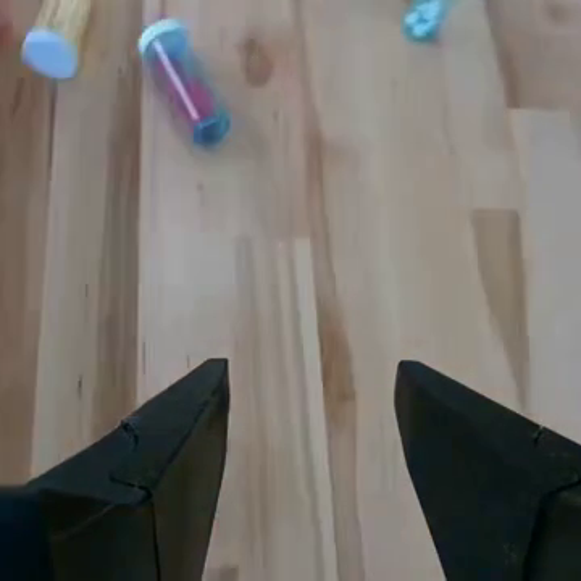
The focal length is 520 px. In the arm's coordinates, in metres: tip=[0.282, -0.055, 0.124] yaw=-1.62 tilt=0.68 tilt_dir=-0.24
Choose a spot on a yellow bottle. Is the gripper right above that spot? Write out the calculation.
Yellow bottle: at (57, 36)
Spot straight below the gripper: (250, 429)
Offset right in the image ≈ -0.102 m
Offset up in the image ≈ 0.184 m
Image right, in the arm's axes = (cos(yaw), sin(yaw)) = (cos(-1.62), sin(-1.62)) = (-0.049, -0.999)
Image up, in the arm's axes = (-sin(yaw), cos(yaw)) = (0.999, -0.049)
Move = offset right × image right + offset up × image up = -0.102 × (-0.049, -0.999) + 0.184 × (0.999, -0.049) = (0.189, 0.093) m
Goal = tip + move = (0.282, -0.055) + (0.189, 0.093) = (0.471, 0.038) m
Distance to move = √(0.189² + 0.093²) = 0.211 m
Lined up (within 0.02 m)? 0.211 ≥ 0.02, so no
